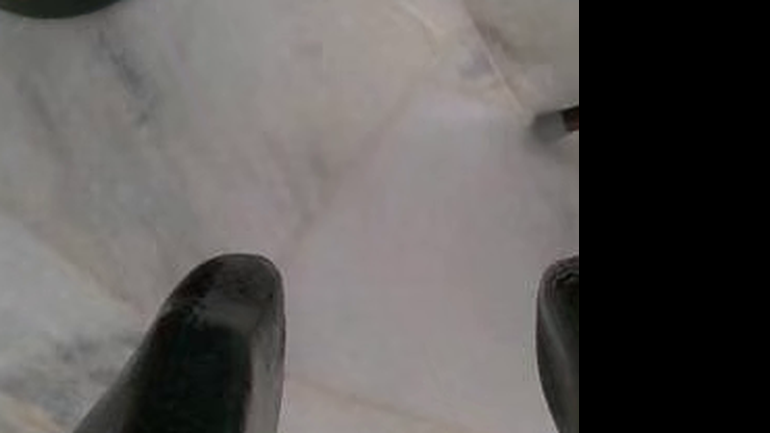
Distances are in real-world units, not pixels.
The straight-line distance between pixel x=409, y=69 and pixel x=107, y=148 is 27.9 centimeters.
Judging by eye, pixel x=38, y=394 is 67.8 centimeters from the camera.
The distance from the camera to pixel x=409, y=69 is 77.0 centimeters.
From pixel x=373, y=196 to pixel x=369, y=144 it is 4.8 centimeters.
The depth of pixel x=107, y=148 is 72.5 centimeters.
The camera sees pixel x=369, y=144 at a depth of 75.2 centimeters.
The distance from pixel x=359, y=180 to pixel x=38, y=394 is 32.2 centimeters.
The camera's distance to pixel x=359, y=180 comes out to 74.4 centimeters.
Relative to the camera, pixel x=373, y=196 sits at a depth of 74.2 centimeters.
